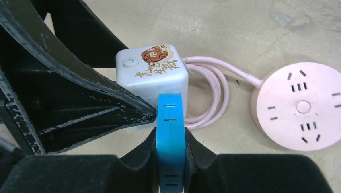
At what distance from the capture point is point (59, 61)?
0.07 m

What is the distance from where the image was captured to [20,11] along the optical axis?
2.38 inches

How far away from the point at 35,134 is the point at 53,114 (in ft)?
0.05

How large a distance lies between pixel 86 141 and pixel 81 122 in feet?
0.05

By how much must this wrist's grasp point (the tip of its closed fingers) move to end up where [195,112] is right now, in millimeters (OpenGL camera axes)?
(34, 6, -108)

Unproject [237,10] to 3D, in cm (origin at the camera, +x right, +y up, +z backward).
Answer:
(8.8, 12.2, -23.9)

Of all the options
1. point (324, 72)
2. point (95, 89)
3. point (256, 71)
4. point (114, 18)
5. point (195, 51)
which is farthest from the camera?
point (114, 18)

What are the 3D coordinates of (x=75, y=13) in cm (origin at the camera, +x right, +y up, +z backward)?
(-8.1, 7.0, -14.1)

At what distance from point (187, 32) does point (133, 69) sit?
0.496 ft

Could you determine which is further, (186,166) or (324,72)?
(324,72)

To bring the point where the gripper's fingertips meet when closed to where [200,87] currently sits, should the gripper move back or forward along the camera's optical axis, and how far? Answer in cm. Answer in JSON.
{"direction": "forward", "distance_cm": 10.6}

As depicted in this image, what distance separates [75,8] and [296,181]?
0.17 meters

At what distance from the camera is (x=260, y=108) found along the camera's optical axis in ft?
0.68

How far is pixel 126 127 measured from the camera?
0.448ft

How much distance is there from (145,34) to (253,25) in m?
0.16

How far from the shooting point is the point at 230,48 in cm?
24.2

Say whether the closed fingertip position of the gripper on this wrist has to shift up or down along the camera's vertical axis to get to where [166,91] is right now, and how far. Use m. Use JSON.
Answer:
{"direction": "up", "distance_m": 0.032}

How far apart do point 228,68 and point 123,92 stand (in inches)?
6.11

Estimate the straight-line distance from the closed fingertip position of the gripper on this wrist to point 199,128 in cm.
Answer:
11.3

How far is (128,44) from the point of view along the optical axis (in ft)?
0.93

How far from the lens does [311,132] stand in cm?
19.8

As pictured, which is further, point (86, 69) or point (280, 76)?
point (280, 76)

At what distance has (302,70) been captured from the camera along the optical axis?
0.20 meters

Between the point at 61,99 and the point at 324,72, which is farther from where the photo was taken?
the point at 324,72

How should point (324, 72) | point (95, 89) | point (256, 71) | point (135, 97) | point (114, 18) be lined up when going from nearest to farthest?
point (95, 89)
point (135, 97)
point (324, 72)
point (256, 71)
point (114, 18)

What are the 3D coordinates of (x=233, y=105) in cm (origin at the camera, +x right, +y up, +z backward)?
(8.3, -0.9, -24.2)

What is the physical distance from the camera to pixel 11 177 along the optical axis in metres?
0.03
